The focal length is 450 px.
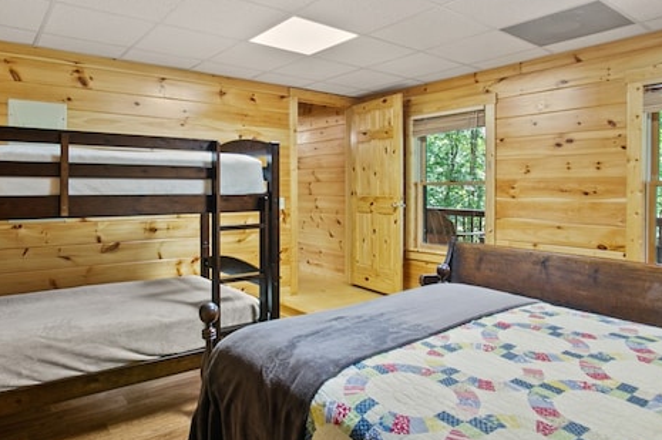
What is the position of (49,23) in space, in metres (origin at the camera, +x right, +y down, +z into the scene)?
(-1.84, -1.28, 2.68)

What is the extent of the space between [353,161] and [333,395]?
424 centimetres

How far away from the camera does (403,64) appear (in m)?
3.87

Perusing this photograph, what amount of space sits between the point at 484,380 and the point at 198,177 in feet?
5.67

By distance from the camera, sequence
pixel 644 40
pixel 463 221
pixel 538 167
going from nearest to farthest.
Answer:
pixel 644 40 → pixel 538 167 → pixel 463 221

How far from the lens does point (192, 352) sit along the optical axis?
2386 millimetres

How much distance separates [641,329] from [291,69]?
10.3 feet

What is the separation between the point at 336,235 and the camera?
5.63m

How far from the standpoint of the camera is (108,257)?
353 cm

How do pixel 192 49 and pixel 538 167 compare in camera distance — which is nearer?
pixel 192 49

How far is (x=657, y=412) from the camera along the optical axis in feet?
3.76

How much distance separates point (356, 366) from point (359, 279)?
3.90 metres

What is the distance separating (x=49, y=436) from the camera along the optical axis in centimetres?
218

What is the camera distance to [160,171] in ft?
7.33

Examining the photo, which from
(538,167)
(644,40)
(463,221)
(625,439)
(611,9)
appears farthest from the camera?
(463,221)

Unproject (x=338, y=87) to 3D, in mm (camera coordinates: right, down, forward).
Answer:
(65, -1423, 4718)

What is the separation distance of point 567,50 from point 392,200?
2017mm

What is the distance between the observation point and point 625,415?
1.12 m

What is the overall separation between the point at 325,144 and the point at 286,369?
15.4 ft

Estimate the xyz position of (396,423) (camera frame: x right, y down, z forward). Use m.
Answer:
(0.14, 0.46, 1.06)

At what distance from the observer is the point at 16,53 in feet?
10.0

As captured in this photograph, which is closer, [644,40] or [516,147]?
[644,40]
